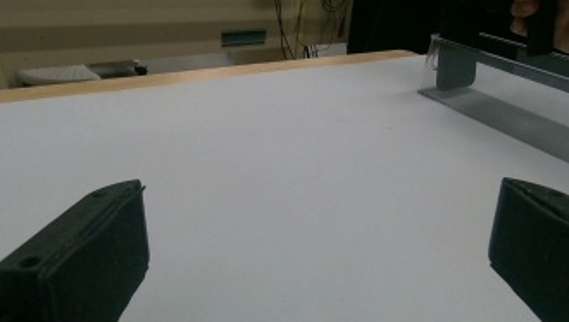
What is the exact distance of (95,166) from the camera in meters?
0.280

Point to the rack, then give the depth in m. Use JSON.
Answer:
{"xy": [533, 124], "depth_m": 0.387}

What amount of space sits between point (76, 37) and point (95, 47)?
68 mm

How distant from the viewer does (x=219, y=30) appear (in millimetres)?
1547

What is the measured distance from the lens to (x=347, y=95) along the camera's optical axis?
46.3 centimetres

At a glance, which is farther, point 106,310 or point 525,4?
point 525,4

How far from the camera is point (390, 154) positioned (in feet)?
1.128

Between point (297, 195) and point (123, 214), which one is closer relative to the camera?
point (123, 214)

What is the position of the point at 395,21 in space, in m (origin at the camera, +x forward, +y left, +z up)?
(1.424, -0.418, 0.525)

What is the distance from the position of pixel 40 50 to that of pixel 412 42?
4.269ft

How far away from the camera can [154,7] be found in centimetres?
136.8

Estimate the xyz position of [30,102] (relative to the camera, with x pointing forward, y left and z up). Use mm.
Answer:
(362, 250, 58)

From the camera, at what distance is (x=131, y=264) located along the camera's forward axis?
0.275 ft

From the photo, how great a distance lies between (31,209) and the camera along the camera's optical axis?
0.759 ft

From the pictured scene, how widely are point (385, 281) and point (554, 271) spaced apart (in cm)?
14.4

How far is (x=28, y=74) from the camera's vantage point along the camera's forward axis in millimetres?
1231

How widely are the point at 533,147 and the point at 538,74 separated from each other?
73 mm

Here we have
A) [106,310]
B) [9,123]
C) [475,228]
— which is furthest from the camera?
[9,123]
